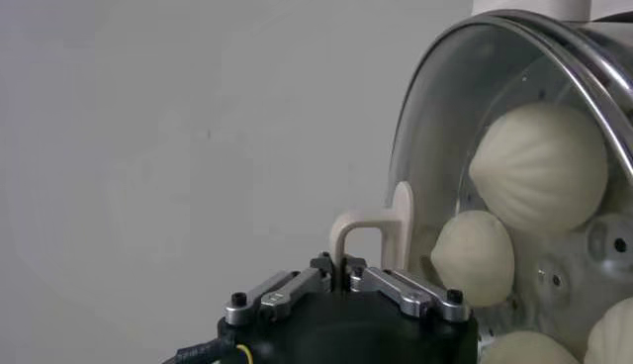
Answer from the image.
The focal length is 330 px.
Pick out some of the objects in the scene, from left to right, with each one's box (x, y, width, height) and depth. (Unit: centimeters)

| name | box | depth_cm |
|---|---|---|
| white object | [431, 211, 83, 96] | 24.7 |
| white object | [469, 103, 138, 131] | 17.2 |

